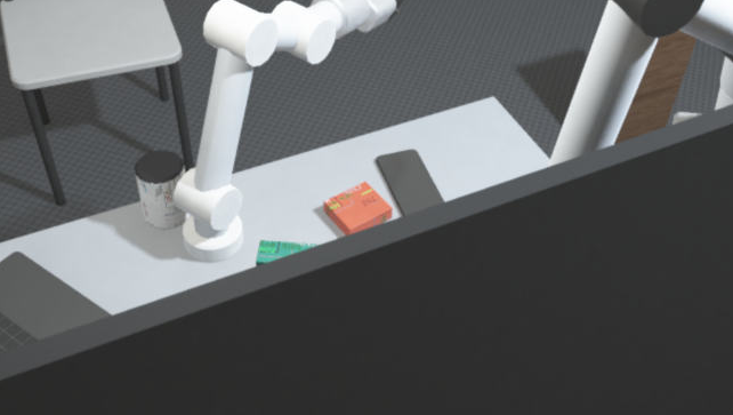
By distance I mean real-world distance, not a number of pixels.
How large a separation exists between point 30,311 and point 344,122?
68.99 inches

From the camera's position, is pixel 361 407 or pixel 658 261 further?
pixel 658 261

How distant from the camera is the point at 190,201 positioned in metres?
1.335

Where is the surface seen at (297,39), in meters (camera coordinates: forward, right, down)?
(1.289, -0.099, -0.242)

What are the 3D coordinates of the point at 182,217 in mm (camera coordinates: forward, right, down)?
(1440, -294, 16)

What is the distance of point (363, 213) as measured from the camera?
1447 mm

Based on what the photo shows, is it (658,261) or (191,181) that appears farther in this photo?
(191,181)

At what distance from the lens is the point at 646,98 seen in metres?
2.692

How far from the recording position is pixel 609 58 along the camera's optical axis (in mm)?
828

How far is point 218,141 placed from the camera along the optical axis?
4.227ft

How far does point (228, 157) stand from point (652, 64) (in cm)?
168.4

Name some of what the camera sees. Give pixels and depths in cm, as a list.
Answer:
- box [357,209]: 145.2 cm
- phone [409,181]: 152.6 cm
- can [160,188]: 137.5 cm

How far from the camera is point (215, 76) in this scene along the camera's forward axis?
1256mm

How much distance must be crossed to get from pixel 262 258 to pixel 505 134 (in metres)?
0.620

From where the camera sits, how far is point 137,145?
285.4 cm

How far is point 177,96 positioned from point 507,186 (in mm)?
1978

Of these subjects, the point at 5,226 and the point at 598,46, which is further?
the point at 5,226

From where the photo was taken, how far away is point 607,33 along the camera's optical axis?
81.8 cm
